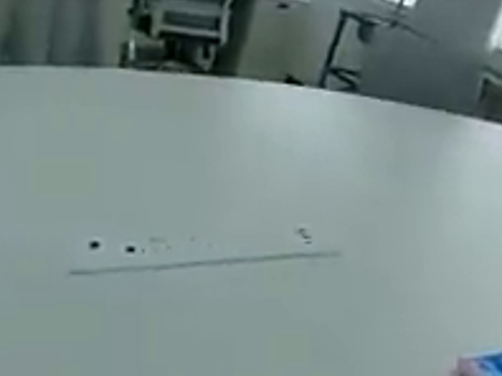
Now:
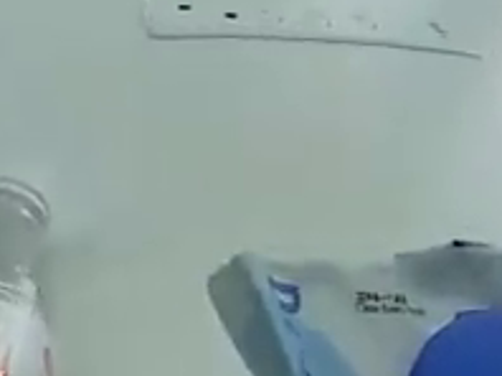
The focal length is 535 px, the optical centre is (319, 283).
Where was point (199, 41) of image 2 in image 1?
[107, 275]
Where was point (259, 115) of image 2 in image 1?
[149, 334]
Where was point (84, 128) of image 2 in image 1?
[27, 349]
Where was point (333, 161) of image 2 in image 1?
[202, 365]
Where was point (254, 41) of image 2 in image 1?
[150, 272]
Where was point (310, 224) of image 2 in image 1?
out of view
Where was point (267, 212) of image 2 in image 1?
out of view
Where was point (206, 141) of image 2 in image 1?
[111, 357]
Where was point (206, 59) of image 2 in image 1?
[112, 289]
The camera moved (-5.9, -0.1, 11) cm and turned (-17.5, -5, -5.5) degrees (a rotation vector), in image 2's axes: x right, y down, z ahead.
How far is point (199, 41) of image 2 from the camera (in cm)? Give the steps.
Match in image 1: (107, 275)
Lens distortion: too large to triangulate
Depth by eye ≈ 30.8 cm
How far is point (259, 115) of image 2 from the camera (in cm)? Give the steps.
Match in image 1: (149, 334)
Lens distortion: too large to triangulate
Depth by eye ≈ 28.2 cm
